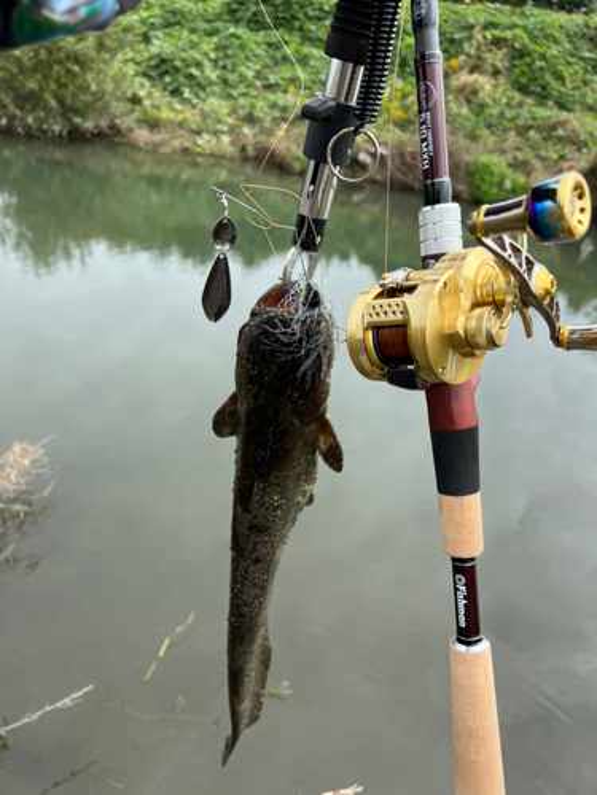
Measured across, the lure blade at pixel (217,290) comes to 0.011 m.
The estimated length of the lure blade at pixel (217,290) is 0.027 m.
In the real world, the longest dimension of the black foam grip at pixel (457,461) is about 0.026 m.
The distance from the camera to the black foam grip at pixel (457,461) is 0.433 m.
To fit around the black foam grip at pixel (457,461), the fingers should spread 0.018 m.
